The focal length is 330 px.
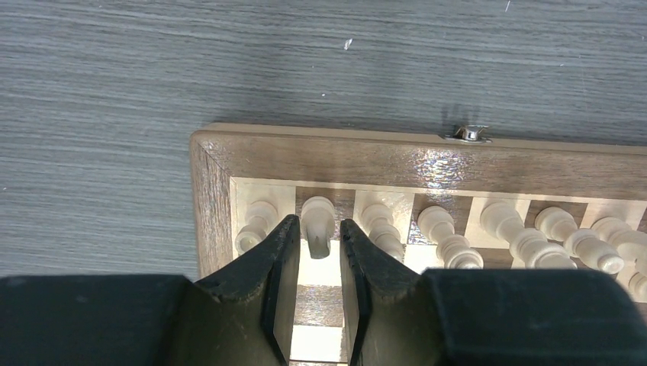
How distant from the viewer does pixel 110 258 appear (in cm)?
21.4

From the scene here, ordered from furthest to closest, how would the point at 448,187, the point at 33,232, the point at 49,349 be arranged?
the point at 33,232
the point at 448,187
the point at 49,349

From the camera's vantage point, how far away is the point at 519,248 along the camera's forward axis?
142mm

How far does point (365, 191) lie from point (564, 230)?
0.098m

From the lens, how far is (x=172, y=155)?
0.190m

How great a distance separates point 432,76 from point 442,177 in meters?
0.054

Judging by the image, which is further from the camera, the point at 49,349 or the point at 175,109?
the point at 175,109

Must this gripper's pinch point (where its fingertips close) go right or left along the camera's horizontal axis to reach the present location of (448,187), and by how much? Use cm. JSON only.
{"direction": "right", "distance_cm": 6.6}

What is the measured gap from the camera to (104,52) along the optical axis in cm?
17.0

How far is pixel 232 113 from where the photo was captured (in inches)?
7.12

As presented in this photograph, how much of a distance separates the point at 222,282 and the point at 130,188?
15.6 cm

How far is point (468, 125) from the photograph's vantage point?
18.2cm

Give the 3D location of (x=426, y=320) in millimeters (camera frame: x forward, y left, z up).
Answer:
(34, -11, -14)

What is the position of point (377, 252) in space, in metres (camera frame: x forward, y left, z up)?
(0.097, -0.016, -0.020)

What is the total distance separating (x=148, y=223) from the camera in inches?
8.08

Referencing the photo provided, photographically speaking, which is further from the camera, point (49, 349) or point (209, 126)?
point (209, 126)

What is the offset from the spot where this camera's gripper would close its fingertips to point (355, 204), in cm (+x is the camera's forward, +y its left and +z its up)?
(2.2, -1.9, 0.8)

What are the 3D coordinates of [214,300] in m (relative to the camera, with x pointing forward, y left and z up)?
(0.043, 0.014, -0.015)

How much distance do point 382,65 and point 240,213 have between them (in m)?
0.107

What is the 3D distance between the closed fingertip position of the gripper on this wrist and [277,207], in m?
0.033

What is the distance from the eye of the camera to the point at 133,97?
0.178 meters

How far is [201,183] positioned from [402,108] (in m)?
0.114

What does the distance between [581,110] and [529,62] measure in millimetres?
41

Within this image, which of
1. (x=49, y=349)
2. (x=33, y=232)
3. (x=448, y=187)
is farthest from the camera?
(x=33, y=232)

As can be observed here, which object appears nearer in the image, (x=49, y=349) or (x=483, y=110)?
(x=49, y=349)

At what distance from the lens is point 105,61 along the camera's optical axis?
0.564 ft

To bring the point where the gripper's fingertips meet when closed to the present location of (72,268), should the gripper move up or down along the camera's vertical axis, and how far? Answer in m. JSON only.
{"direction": "down", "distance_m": 0.038}
